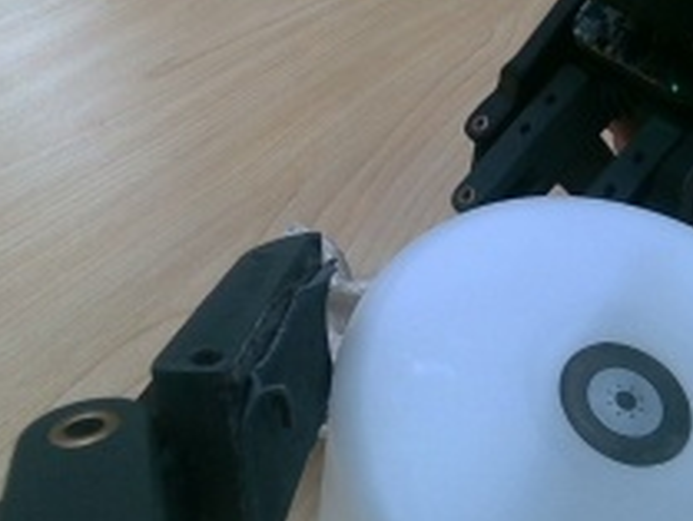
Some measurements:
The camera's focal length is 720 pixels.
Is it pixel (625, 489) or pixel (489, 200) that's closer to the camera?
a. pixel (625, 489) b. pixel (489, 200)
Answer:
a. pixel (625, 489)
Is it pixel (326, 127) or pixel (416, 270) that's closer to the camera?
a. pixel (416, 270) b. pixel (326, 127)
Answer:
a. pixel (416, 270)
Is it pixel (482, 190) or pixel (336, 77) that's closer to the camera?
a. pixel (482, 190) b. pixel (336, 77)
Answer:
a. pixel (482, 190)
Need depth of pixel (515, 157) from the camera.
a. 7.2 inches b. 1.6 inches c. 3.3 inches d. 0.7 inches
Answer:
a. 7.2 inches
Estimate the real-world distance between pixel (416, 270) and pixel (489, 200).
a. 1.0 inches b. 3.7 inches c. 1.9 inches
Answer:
b. 3.7 inches
